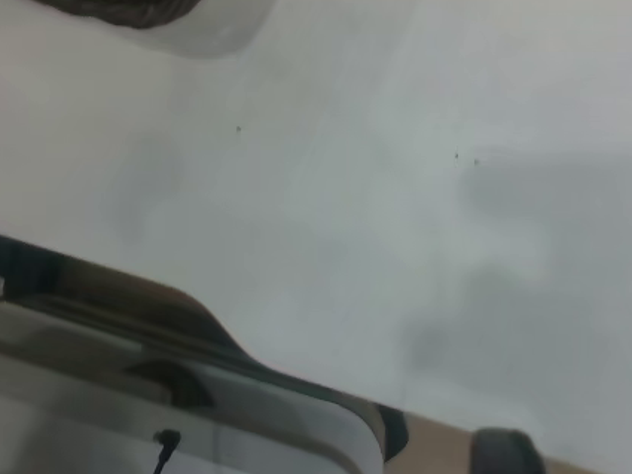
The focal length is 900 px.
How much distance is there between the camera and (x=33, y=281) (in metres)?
1.319

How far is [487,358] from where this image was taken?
44.5cm

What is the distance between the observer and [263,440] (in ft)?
2.807

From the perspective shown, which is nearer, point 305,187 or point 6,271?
point 305,187

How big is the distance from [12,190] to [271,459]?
0.442 metres

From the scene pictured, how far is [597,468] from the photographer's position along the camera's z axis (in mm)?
443

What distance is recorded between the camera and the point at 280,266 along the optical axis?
17.94 inches

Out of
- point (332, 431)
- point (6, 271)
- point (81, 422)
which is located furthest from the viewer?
point (6, 271)

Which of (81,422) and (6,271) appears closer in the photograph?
(81,422)

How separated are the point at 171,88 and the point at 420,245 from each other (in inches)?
5.77

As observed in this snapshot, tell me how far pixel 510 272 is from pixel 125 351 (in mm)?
718

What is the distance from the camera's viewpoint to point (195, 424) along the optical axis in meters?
0.850

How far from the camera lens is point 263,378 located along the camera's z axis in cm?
109.8

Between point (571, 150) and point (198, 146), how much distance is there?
0.182 m

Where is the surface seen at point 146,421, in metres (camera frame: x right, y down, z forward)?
(-0.157, 0.171, 0.835)

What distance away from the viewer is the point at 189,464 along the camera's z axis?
2.651ft

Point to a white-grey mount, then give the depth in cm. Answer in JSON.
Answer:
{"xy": [122, 473], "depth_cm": 80.7}

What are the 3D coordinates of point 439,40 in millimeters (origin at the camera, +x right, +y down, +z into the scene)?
(59, -94, 438)
